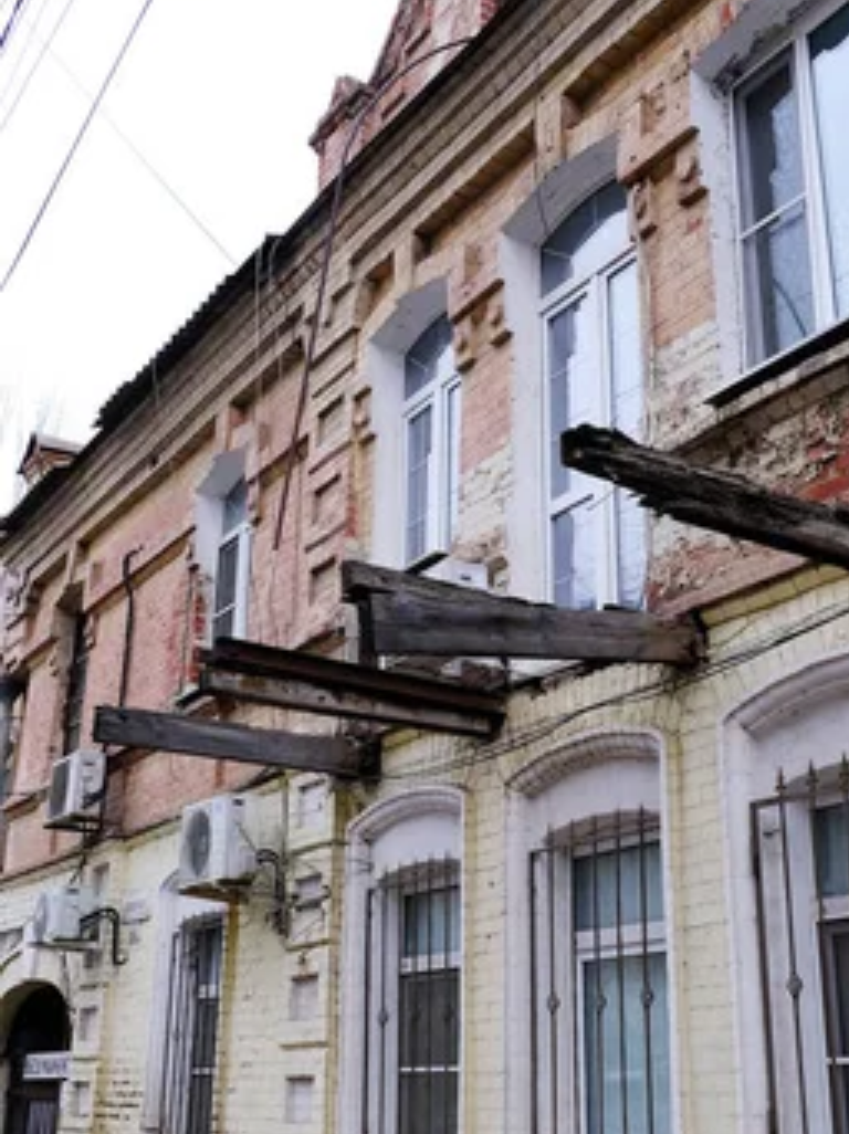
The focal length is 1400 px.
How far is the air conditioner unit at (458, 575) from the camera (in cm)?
689.5
